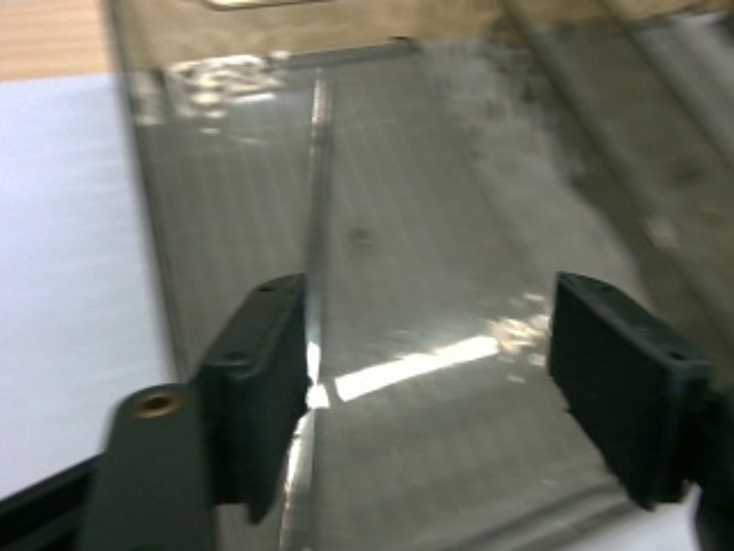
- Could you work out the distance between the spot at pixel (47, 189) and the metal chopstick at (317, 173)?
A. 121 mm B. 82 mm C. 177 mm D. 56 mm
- A. 121 mm
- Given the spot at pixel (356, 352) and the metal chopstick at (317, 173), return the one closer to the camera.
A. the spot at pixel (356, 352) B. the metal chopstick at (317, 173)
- A. the spot at pixel (356, 352)
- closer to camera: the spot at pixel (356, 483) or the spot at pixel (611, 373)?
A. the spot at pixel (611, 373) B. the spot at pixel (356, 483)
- A. the spot at pixel (611, 373)
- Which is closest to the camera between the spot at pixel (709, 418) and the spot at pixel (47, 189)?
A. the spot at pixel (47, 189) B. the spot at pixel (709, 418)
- B. the spot at pixel (709, 418)
